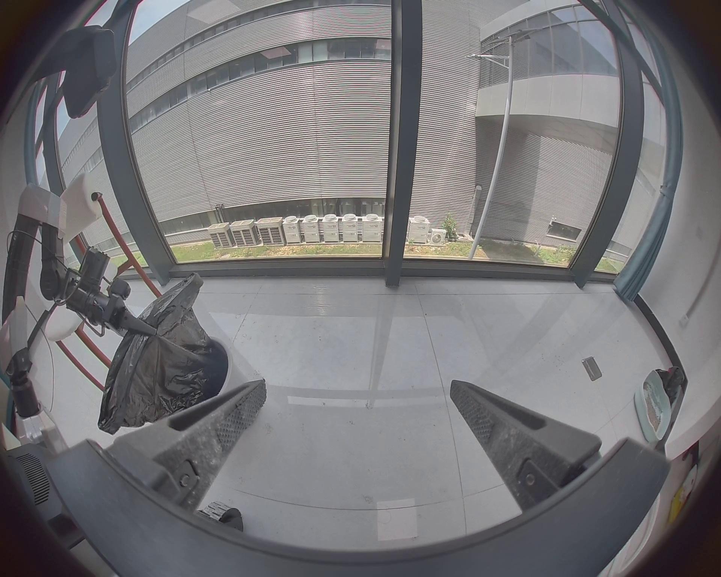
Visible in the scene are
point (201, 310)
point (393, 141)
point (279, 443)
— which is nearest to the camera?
point (279, 443)

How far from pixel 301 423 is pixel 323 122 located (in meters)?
1.078

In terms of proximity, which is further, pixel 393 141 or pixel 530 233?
pixel 530 233

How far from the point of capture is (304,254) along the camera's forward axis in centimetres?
104.1

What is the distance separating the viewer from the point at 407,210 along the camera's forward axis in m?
0.705

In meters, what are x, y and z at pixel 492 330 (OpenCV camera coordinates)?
(0.580, 0.175, 0.735)

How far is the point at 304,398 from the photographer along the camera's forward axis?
554 millimetres

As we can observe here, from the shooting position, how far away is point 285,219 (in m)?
0.910

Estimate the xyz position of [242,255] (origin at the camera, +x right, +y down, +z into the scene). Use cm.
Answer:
(-68.9, -20.3, 103.2)

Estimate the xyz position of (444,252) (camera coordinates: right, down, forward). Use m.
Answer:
(0.475, -0.210, 1.027)

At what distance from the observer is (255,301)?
2.873 feet

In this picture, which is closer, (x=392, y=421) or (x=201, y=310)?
(x=392, y=421)

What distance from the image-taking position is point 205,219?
2.864ft

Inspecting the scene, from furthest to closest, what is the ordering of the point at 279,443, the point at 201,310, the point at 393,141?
the point at 201,310 → the point at 393,141 → the point at 279,443

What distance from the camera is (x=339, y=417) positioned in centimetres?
51.2

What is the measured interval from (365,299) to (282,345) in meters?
0.409

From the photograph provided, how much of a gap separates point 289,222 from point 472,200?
0.927m

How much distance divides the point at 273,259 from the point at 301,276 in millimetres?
216

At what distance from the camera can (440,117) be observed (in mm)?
598

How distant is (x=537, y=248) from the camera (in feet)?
3.192

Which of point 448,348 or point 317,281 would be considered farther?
point 317,281

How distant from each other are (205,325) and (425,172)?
1222 mm

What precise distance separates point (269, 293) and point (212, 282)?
43.0cm
